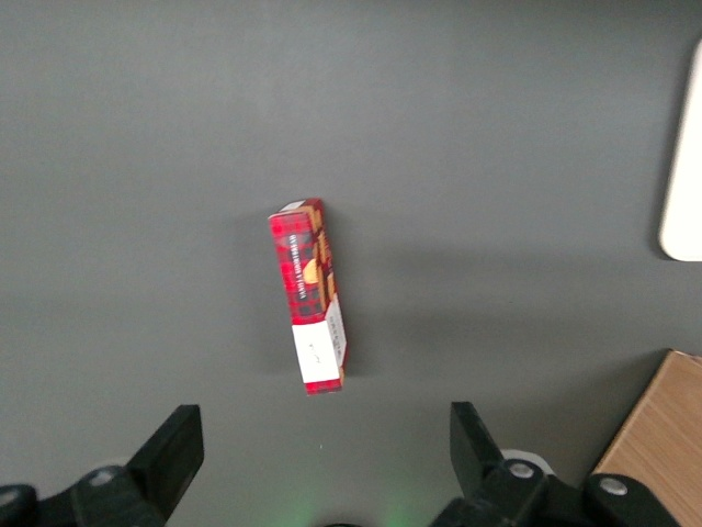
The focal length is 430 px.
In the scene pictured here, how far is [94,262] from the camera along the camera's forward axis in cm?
56.5

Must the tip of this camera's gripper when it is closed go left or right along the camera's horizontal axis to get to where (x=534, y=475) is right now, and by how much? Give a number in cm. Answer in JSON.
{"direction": "right", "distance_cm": 5.5}

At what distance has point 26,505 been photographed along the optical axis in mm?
96

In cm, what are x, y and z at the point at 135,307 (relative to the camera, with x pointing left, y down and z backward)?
(30.0, 5.3, -58.1)

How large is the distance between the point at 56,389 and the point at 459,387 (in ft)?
1.924

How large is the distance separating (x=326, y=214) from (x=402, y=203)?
0.095 m

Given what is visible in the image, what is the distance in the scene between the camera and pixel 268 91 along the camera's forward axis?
49.7 cm

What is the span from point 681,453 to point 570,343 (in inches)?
6.57

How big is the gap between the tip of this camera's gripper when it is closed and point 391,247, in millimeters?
392

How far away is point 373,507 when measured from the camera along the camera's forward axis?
659mm

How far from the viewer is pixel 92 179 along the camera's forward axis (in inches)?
21.01

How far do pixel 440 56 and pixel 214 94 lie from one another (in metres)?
0.266

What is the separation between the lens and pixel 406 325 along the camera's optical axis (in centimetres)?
57.1

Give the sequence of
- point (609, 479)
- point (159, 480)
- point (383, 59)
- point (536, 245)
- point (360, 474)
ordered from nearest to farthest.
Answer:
point (609, 479), point (159, 480), point (383, 59), point (536, 245), point (360, 474)

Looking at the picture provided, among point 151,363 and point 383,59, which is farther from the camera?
point 151,363

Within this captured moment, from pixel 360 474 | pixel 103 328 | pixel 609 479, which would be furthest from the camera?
pixel 360 474

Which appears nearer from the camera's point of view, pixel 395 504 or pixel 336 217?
pixel 336 217

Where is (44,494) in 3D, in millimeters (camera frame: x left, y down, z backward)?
(495, 360, -679)

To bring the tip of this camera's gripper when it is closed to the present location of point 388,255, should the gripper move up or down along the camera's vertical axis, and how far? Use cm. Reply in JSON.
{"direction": "up", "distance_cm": 7.0}

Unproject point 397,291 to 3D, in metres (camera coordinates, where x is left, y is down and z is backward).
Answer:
(-0.057, 0.029, -0.559)

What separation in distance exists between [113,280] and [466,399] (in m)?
0.513

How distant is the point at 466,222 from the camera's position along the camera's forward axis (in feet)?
1.740

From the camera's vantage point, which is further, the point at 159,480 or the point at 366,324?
the point at 366,324

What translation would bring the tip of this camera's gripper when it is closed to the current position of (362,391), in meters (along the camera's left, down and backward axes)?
(-0.024, 0.120, -0.439)

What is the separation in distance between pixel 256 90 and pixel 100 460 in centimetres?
59.9

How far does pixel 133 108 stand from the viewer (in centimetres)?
50.8

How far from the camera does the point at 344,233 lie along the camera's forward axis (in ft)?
1.772
